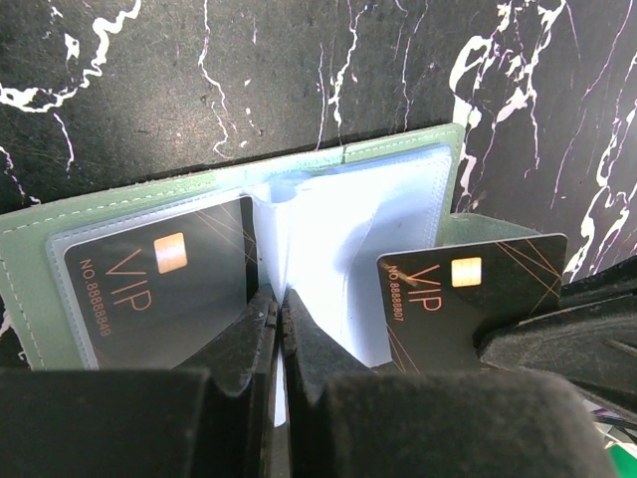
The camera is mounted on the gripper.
1. How far away from the fingertips is the dark VIP credit card located at 461,291? No need to be exact.
2 inches
